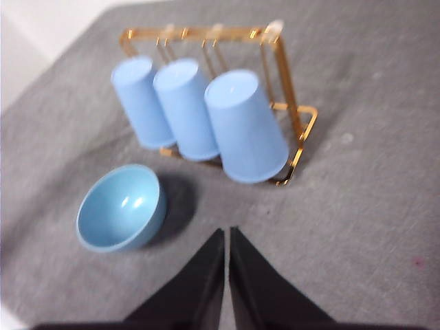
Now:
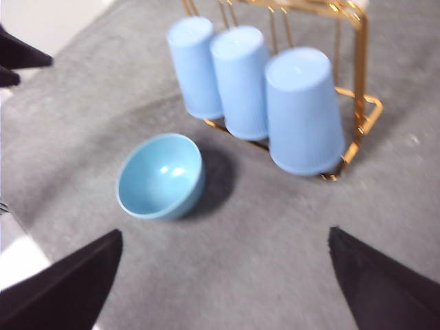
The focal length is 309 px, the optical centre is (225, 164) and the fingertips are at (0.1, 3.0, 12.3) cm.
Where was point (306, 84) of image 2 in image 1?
[240, 100]
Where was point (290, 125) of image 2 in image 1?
[234, 138]
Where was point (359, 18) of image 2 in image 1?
[275, 41]
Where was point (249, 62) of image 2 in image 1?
[190, 89]
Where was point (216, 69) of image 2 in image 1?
[161, 101]
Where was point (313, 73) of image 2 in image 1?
[245, 90]
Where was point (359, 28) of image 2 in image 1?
[277, 48]
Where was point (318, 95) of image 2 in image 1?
[252, 108]
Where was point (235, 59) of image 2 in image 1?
[176, 88]
